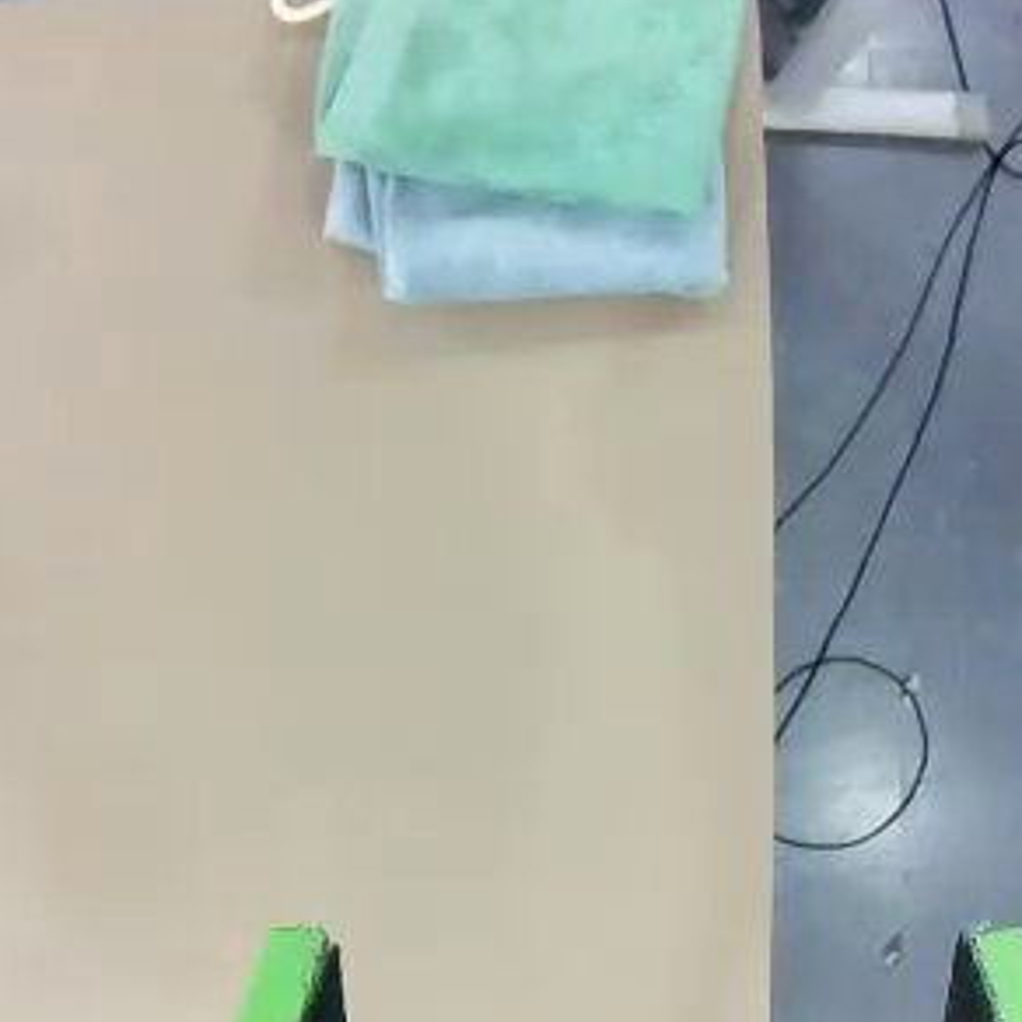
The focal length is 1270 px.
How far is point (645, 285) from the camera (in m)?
0.537
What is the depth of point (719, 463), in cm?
56.8
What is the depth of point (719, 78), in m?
0.528
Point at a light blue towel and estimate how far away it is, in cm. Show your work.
Pixel: (446, 243)
Edges: (326, 233), (725, 241)
Apparent span = sqrt((725 - 326)^2 + (241 - 233)^2) = 399 px
Physical span ≈ 17.8 cm
Depth = focal length * physical span / apparent span = 1270 * 17.8 / 399 = 56.7 cm
